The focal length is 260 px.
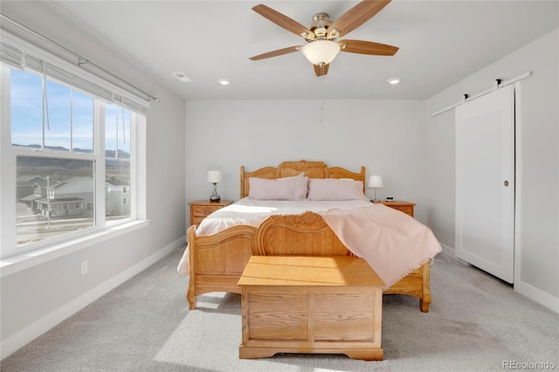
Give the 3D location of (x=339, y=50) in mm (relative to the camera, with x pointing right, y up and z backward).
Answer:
(447, 1015, -1945)

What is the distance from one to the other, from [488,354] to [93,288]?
3098 mm

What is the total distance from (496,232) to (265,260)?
267cm

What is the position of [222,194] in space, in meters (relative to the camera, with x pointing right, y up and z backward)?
(-0.98, -0.14, -4.46)

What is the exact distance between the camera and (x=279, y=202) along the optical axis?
3510 millimetres

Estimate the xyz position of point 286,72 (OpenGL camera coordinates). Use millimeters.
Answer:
(91, 1380, -3174)

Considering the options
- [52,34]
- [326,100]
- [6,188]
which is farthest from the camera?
[326,100]

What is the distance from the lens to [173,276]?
2.94 meters

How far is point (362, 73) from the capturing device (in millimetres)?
3205

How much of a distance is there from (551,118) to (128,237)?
429cm

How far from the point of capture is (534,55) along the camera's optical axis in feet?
8.10

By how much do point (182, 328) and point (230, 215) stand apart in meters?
0.96

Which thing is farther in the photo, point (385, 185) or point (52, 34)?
point (385, 185)

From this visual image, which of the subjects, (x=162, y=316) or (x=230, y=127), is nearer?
(x=162, y=316)

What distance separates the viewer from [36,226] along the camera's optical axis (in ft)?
6.40

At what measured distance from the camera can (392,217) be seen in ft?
7.66

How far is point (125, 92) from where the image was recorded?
2.74 meters

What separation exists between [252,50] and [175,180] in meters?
2.40

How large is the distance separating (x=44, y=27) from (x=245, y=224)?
2.11 meters

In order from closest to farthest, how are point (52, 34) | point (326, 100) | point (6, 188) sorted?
point (6, 188) → point (52, 34) → point (326, 100)

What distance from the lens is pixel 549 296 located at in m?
2.29

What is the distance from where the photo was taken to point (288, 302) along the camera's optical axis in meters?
1.62

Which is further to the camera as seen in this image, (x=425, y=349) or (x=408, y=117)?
(x=408, y=117)
